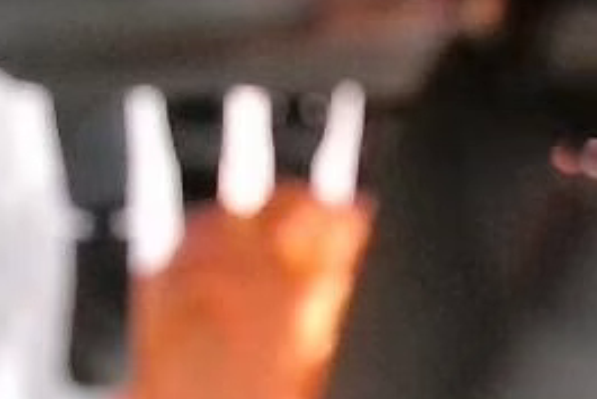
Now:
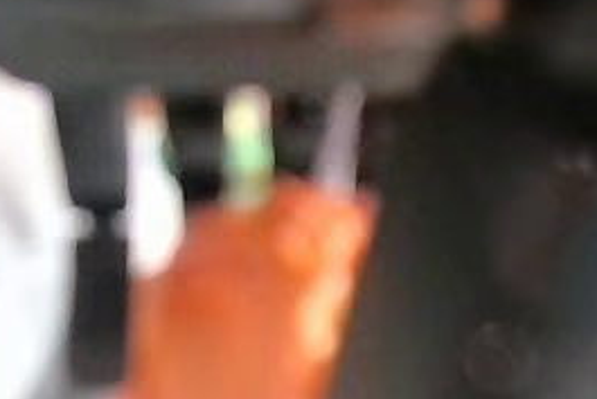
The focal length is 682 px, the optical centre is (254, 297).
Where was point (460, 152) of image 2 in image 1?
on the gripper
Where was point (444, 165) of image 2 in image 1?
on the gripper
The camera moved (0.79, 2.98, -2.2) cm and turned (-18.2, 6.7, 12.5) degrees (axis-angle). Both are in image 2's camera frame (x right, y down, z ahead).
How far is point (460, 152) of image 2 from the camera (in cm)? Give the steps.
Same point in image 1: it moves with the camera, so can't triangulate
Estimated depth: about 5.5 cm
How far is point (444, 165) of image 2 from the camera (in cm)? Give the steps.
Same point in image 1: it moves with the camera, so can't triangulate
Estimated depth: about 5.7 cm
